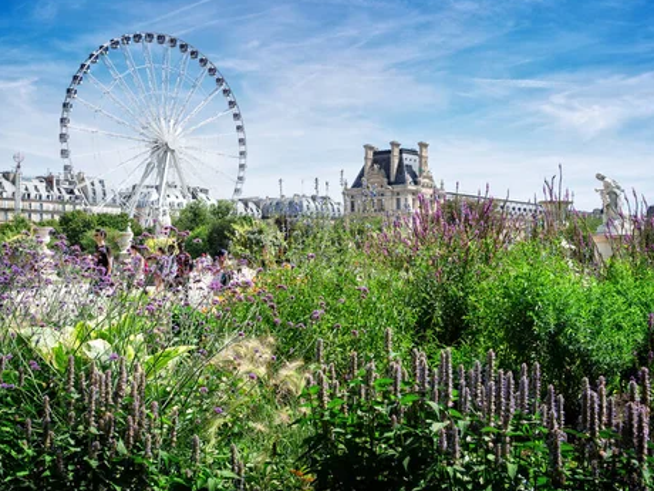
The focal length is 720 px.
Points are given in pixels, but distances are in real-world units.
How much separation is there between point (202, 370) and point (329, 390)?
3.07 ft

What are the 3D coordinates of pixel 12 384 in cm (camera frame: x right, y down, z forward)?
(-162, 72, 366)

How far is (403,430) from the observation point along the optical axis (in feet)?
10.5

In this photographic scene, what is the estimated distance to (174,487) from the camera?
3.28 metres

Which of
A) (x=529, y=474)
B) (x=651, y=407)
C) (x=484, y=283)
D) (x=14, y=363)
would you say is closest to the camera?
(x=529, y=474)

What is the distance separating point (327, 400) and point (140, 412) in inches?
37.5

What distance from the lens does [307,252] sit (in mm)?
7969

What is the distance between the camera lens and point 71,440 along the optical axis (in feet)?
10.9

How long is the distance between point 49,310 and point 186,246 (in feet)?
102

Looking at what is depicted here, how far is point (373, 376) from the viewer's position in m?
3.61

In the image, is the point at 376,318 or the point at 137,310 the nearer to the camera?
the point at 137,310

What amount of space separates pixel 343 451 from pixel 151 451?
950 millimetres

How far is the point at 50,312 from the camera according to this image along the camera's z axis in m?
5.53

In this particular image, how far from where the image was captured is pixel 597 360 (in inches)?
228

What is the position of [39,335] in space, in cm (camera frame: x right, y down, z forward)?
(-184, 57, 456)

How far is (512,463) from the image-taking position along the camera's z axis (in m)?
3.05

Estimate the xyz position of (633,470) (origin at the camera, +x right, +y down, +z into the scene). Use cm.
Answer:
(124, 91, 298)

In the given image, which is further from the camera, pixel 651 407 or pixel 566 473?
pixel 651 407

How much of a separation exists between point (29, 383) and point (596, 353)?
418cm

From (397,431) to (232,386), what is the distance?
1659mm

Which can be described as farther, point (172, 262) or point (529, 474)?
point (172, 262)

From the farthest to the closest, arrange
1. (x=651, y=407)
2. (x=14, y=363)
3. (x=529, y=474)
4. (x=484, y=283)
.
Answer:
(x=484, y=283)
(x=651, y=407)
(x=14, y=363)
(x=529, y=474)

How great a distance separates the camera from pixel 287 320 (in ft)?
20.4
